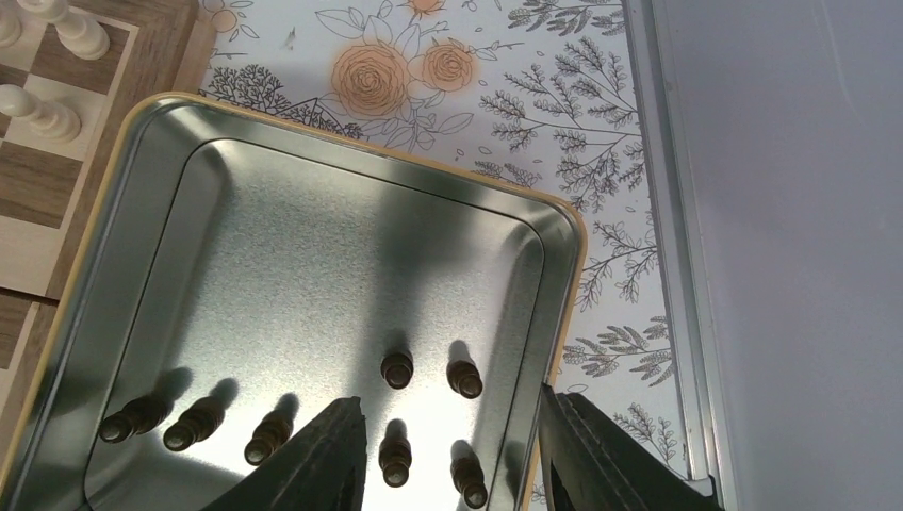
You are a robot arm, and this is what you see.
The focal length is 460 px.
the metal tray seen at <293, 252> separation from fingertips: 6.0 inches
hand lateral shift for the dark pawn seen at <142, 414>: 5.4 inches to the left
the dark pawn seen at <142, 414> distance along gripper axis: 2.8 inches
